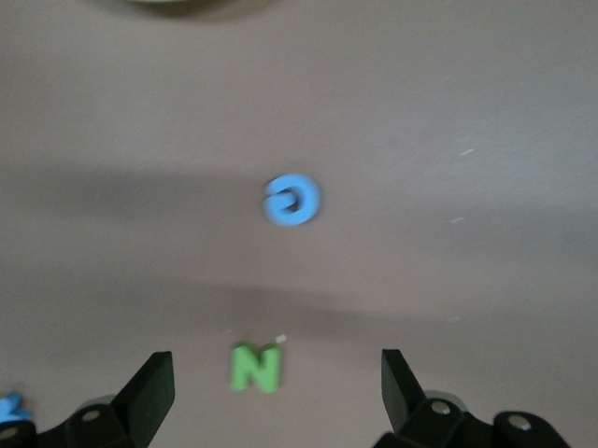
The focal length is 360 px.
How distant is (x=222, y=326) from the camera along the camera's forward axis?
24.6 cm

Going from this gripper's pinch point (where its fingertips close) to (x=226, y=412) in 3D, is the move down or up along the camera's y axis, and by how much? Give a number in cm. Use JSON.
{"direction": "down", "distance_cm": 7.3}

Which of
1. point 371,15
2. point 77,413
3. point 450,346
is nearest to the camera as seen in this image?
point 77,413

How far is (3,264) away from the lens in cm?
24.8

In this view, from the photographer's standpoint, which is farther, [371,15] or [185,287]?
[185,287]

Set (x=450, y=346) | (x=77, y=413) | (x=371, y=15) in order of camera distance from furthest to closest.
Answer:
(x=450, y=346) > (x=371, y=15) > (x=77, y=413)

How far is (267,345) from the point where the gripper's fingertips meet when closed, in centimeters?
8.6

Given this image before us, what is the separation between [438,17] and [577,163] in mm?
124

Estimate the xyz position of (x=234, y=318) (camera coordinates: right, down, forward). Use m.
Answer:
(-0.046, 0.063, 0.245)

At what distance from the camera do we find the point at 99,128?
23.2 cm

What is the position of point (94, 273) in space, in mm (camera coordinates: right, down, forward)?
(-141, 32, 245)

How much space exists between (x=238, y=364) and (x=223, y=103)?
0.561 feet

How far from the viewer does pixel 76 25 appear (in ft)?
0.736

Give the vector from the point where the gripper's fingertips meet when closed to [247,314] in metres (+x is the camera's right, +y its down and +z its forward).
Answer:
(-0.026, 0.000, 0.080)

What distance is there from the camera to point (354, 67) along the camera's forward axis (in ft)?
0.722

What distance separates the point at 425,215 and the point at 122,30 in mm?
223

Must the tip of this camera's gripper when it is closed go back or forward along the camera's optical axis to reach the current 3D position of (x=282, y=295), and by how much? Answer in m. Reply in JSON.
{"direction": "forward", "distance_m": 0.077}

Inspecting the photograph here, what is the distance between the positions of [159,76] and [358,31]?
12.6 cm

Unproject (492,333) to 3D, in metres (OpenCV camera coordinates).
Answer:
(0.127, 0.072, 0.238)

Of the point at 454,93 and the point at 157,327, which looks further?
the point at 157,327

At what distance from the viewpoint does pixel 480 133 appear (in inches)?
8.72

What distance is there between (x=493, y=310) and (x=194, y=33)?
0.260m

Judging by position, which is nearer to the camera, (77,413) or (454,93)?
(77,413)

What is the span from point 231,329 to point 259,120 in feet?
0.459

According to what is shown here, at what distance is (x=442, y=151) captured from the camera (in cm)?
22.4

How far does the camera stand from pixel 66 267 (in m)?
0.246

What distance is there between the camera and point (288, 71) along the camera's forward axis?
222mm
